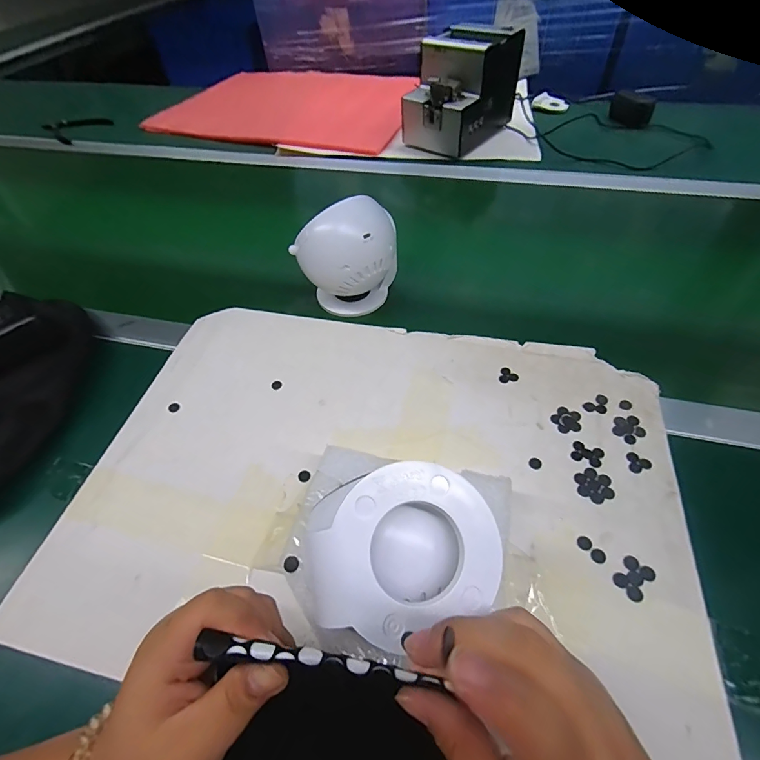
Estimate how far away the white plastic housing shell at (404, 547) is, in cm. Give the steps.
Endpoints: (305, 557), (503, 557)
True size ~ 10.3 cm
Size in pixels = 503 - 305 = 198 px
Focal length ~ 400 px
Distance from the camera = focal length * true size / size in pixels = 400 * 10.3 / 198 = 20.8 cm
